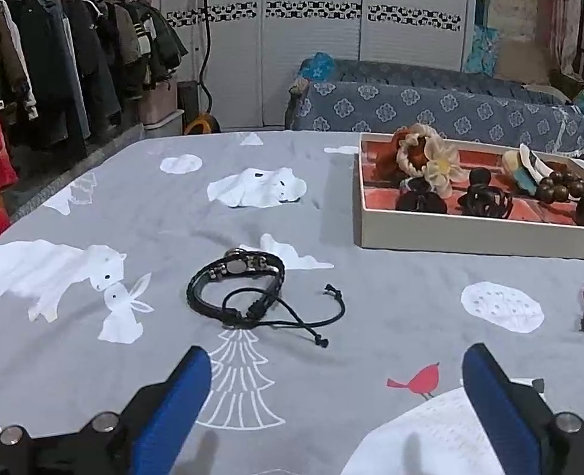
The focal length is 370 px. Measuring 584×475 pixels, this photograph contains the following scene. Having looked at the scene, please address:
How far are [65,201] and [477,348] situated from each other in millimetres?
437

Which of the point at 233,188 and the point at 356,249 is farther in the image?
the point at 233,188

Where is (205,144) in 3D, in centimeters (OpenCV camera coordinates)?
(-13.6, -14.2, 54.3)

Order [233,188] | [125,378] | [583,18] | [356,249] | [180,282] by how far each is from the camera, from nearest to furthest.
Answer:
[125,378] < [180,282] < [356,249] < [233,188] < [583,18]

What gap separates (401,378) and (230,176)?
31.6 centimetres

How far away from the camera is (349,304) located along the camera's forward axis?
23.4cm

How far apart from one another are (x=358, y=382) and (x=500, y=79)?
12.262 ft

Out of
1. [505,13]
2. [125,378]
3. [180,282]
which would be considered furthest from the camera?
[505,13]

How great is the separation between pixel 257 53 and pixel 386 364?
350.1cm

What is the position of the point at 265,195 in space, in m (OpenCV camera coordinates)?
(-0.027, -0.044, 0.380)

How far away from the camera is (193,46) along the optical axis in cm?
313.2

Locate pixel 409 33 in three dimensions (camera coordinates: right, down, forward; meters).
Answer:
(1.054, -1.940, 2.942)

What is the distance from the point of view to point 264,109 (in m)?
3.418

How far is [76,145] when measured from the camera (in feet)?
4.843

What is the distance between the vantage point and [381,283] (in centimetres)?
25.3

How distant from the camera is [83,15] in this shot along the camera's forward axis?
1311 millimetres

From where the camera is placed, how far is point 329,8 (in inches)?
114.25

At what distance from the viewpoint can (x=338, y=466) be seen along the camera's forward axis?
0.138 metres

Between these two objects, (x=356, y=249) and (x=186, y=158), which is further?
(x=186, y=158)

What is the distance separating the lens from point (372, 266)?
0.891 feet

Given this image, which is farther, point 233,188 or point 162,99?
point 162,99

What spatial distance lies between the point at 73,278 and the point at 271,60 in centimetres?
337.8

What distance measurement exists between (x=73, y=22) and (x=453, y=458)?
6.382 ft
